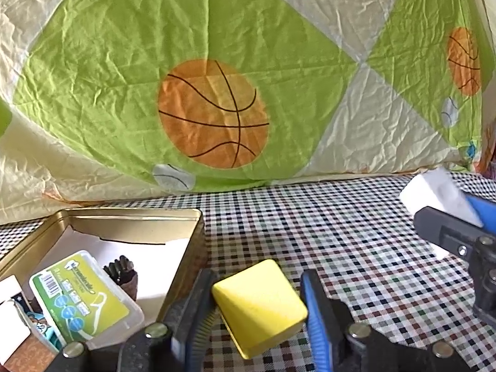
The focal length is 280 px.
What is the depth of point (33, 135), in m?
0.316
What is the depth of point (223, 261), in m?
0.290
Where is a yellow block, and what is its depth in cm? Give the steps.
Location: (262, 310)
Edge pixels: (225, 324), (294, 290)
Span in the image = √((294 - 225)² + (324 - 290)²) = 77 px
Real span ≈ 2.9 cm
Distance = focal length × real span / span in the image = 280 × 2.9 / 77 = 10.5 cm
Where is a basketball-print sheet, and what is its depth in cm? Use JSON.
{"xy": [95, 45], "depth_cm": 28.2}
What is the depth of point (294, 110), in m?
0.397
